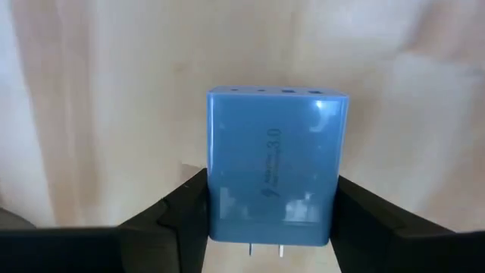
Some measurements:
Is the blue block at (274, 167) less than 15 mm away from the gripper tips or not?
No.
